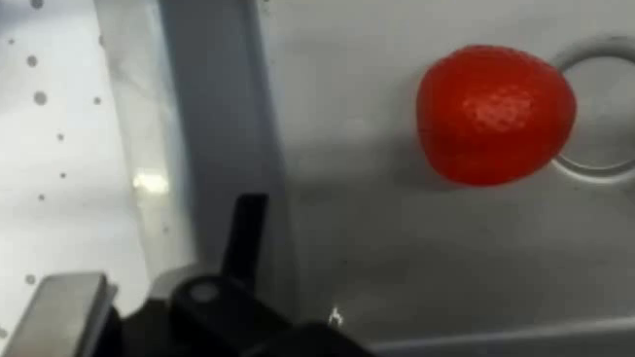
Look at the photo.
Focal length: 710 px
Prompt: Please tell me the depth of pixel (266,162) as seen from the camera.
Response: 22.4 centimeters

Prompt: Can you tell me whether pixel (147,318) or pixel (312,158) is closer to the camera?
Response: pixel (147,318)

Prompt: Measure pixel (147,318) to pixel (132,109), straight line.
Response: 6.6 centimeters

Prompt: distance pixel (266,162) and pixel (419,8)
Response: 6.8 centimeters

